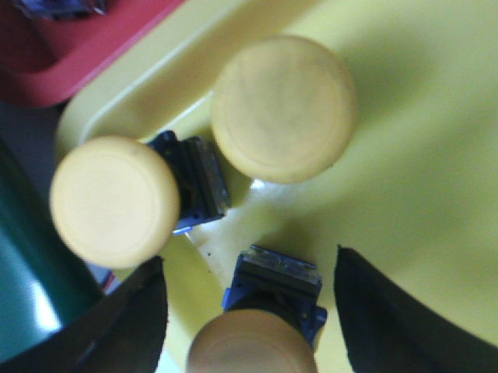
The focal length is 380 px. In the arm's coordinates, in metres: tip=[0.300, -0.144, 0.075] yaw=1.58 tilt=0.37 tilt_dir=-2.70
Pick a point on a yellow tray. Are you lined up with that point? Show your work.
Yellow tray: at (408, 197)
Going straight down, the gripper lands at: (277, 241)
Error right in the image ≈ 0.058 m
Error up in the image ≈ 0.020 m
Image right, in the arm's axes = (cos(yaw), sin(yaw)) = (cos(1.58), sin(1.58)) = (-0.009, 1.000)
Image up, in the arm's axes = (-sin(yaw), cos(yaw)) = (-1.000, -0.009)
Move = error right × image right + error up × image up = 0.058 × (-0.009, 1.000) + 0.020 × (-1.000, -0.009) = (-0.021, 0.058) m
New position = tip + move = (0.300, -0.144) + (-0.021, 0.058) = (0.279, -0.086) m
Length of the move = √((-0.021)² + 0.058²) = 0.062 m
Lined up (within 0.02 m)? 0.062 ≥ 0.02, so no
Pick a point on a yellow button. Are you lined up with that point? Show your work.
Yellow button: at (114, 197)
Going straight down, the gripper lands at: (277, 241)
Error right in the image ≈ -0.038 m
Error up in the image ≈ 0.027 m
Image right, in the arm's axes = (cos(yaw), sin(yaw)) = (cos(1.58), sin(1.58)) = (-0.009, 1.000)
Image up, in the arm's axes = (-sin(yaw), cos(yaw)) = (-1.000, -0.009)
Move = error right × image right + error up × image up = -0.038 × (-0.009, 1.000) + 0.027 × (-1.000, -0.009) = (-0.027, -0.038) m
New position = tip + move = (0.300, -0.144) + (-0.027, -0.038) = (0.273, -0.182) m
Length of the move = √((-0.027)² + (-0.038)²) = 0.047 m
Lined up (within 0.02 m)? 0.047 ≥ 0.02, so no
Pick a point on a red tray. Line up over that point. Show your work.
Red tray: at (50, 57)
Going straight down, the gripper lands at: (277, 241)
Error right in the image ≈ -0.106 m
Error up in the image ≈ 0.090 m
Image right, in the arm's axes = (cos(yaw), sin(yaw)) = (cos(1.58), sin(1.58)) = (-0.009, 1.000)
Image up, in the arm's axes = (-sin(yaw), cos(yaw)) = (-1.000, -0.009)
Move = error right × image right + error up × image up = -0.106 × (-0.009, 1.000) + 0.090 × (-1.000, -0.009) = (-0.089, -0.107) m
New position = tip + move = (0.300, -0.144) + (-0.089, -0.107) = (0.211, -0.251) m
Length of the move = √((-0.089)² + (-0.107)²) = 0.139 m
Lined up before moving (within 0.02 m)? 0.139 ≥ 0.02, so no
